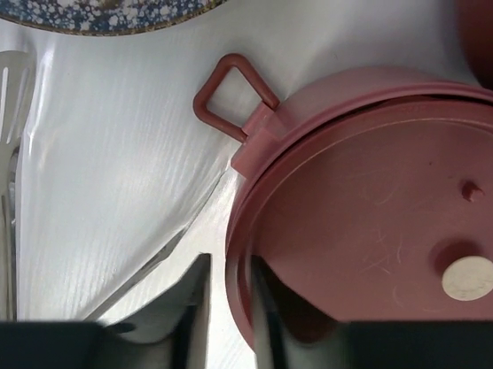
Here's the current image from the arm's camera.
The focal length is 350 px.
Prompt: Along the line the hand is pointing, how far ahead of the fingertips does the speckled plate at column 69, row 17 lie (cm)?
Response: About 8.9cm.

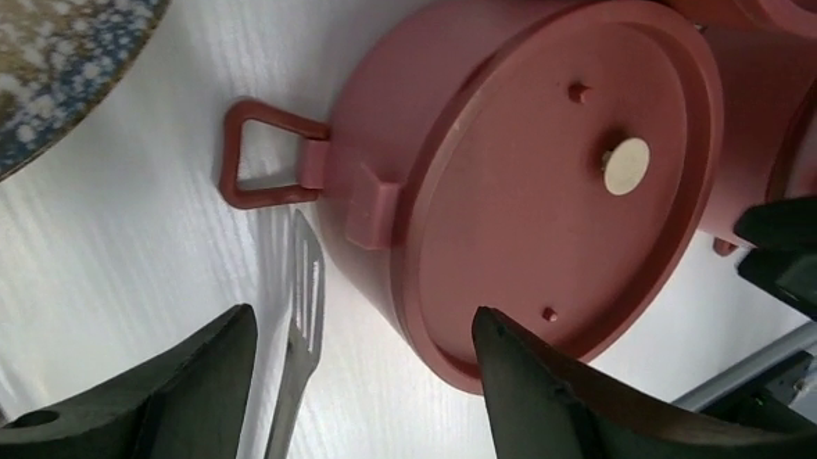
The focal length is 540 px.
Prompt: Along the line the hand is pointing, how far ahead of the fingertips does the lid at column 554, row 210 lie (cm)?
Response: About 5.2cm.

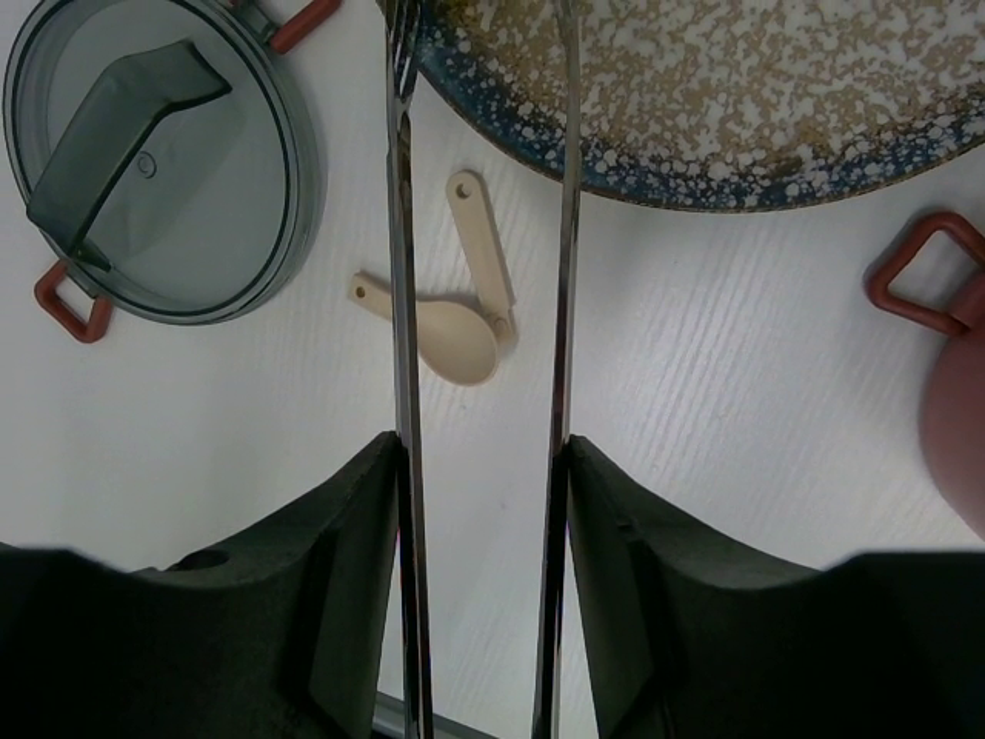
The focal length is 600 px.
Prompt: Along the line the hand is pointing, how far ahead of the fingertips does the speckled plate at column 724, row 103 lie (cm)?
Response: About 12.3cm.

